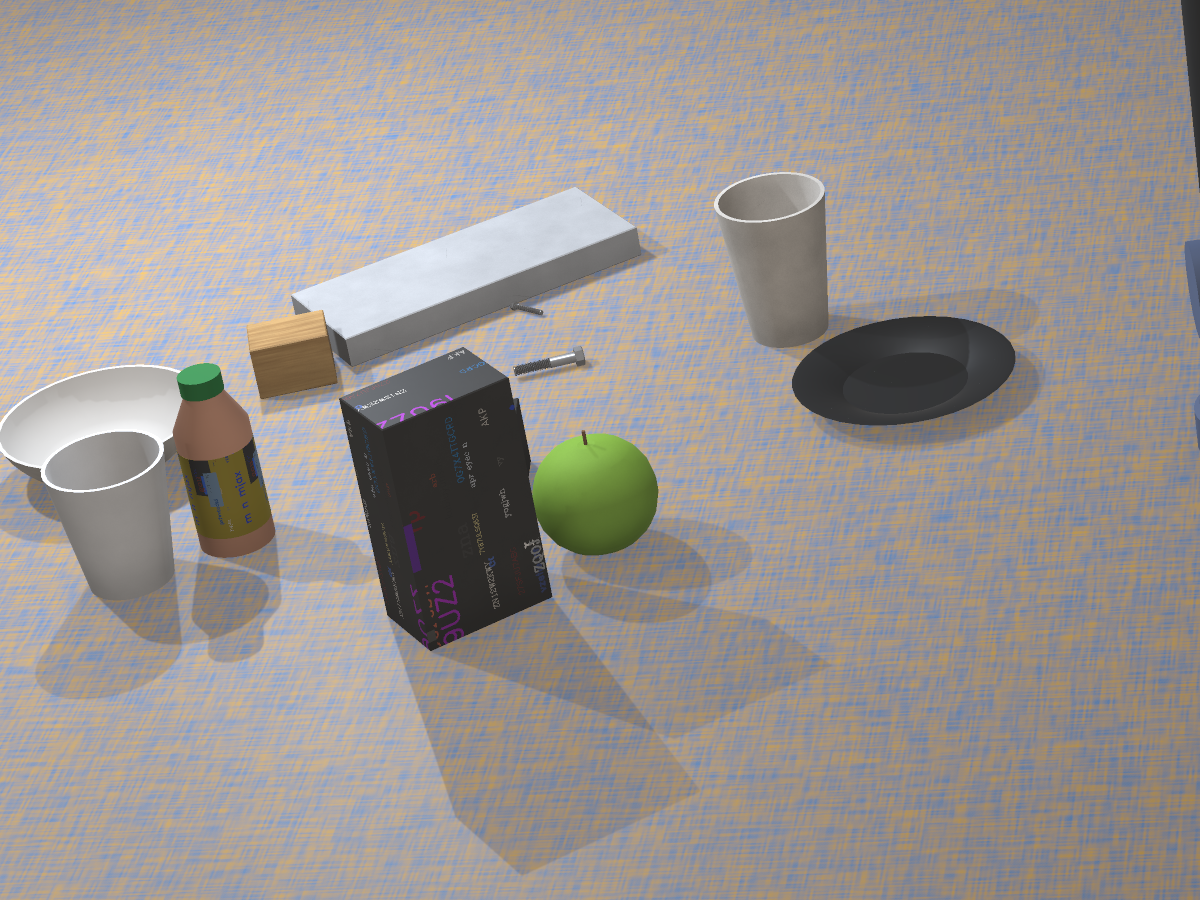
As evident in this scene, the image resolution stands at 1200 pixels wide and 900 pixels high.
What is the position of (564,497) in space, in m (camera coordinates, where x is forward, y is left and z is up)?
(2.635, 0.023, -0.031)

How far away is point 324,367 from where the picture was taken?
2951mm

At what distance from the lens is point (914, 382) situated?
2806 mm

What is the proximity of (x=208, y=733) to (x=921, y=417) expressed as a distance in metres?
0.539

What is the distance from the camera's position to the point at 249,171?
3.320 metres

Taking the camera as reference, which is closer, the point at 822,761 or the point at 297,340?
the point at 822,761

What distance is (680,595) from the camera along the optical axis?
2.615m

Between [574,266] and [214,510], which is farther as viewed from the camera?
[574,266]

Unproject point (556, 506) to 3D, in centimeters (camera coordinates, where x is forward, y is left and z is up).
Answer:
(263.9, 2.8, -3.7)

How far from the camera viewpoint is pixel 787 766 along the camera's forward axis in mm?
2420

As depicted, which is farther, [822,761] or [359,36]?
[359,36]

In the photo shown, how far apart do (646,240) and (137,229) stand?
44.4 centimetres

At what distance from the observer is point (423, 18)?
139.66 inches

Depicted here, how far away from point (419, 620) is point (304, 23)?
3.633 feet

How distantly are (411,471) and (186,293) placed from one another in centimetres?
63.6

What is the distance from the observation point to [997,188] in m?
3.061

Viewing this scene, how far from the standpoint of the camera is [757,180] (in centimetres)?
289.7
